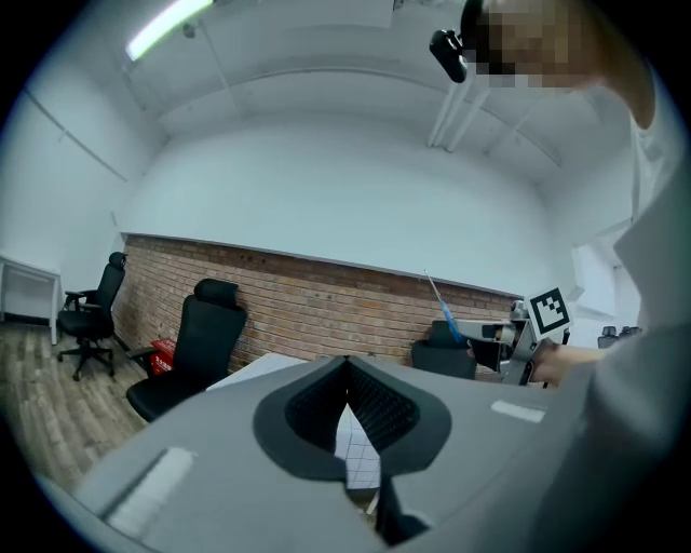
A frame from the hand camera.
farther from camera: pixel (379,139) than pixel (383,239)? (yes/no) yes
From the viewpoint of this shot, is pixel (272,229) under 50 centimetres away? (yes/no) no
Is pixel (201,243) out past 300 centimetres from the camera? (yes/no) no
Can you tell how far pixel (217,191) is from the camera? around 108 centimetres
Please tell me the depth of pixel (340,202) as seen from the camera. around 106 centimetres
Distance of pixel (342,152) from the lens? around 116 centimetres
